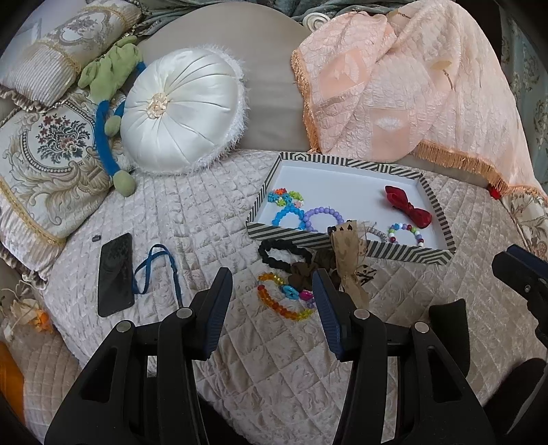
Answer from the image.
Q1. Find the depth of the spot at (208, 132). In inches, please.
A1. 17.2 in.

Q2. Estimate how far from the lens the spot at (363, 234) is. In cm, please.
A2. The spot at (363, 234) sits about 20.3 cm away.

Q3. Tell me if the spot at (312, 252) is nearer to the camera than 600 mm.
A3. Yes

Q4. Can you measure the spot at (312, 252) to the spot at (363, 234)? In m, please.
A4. That's roughly 0.104 m.

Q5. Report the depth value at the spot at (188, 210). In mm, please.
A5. About 386 mm from the camera.

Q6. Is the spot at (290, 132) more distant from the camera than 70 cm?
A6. No

